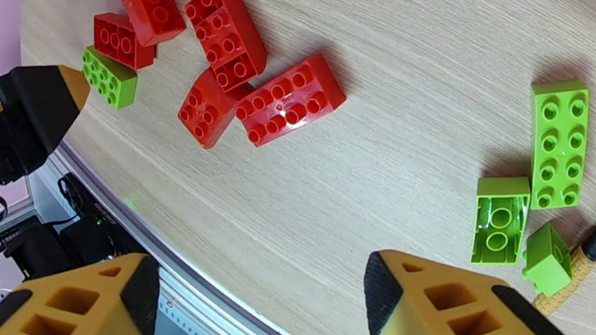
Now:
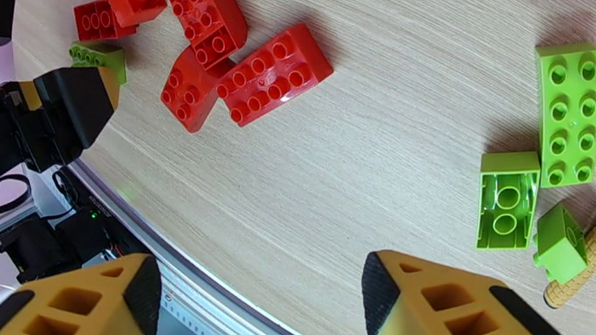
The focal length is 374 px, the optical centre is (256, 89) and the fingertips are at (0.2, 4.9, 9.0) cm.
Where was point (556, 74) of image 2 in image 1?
[549, 110]
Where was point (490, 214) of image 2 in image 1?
[483, 232]
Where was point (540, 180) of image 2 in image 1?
[530, 203]
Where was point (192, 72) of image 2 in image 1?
[211, 93]
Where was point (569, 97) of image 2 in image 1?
[559, 131]
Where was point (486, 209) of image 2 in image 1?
[480, 228]
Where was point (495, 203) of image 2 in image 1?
[488, 222]
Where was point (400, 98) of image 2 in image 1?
[406, 126]
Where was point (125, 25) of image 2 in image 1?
[145, 44]
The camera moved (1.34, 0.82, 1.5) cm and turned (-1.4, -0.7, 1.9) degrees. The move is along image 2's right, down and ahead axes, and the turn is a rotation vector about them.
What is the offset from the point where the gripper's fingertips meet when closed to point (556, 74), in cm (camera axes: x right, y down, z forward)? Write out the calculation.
In image 1: (549, 110)
Lens distortion: too large to triangulate
Depth by eye ≈ 11.4 cm
Right of the camera ≈ 12.6 cm
Down from the camera ≈ -0.6 cm
Offset = (right, down, depth) - fingertips = (12.6, -0.6, 11.4) - (0.2, 4.9, 9.0) = (12.4, -5.5, 2.4) cm
Would closing now pinch that exact spot? no
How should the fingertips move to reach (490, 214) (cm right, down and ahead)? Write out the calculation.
In image 1: (483, 232)
Lens distortion: small
Corrected for the turn = (483, 232) rotated by (1.4, 0.7, -1.9) degrees = (492, 215)
Parallax in x = 492 - 490 = 2 px, too small to triangulate
Depth by eye ≈ 14.8 cm
Right of the camera ≈ 11.6 cm
Down from the camera ≈ 6.2 cm
Offset = (right, down, depth) - fingertips = (11.6, 6.2, 14.8) - (0.2, 4.9, 9.0) = (11.4, 1.3, 5.8) cm
Would closing now pinch that exact spot? no
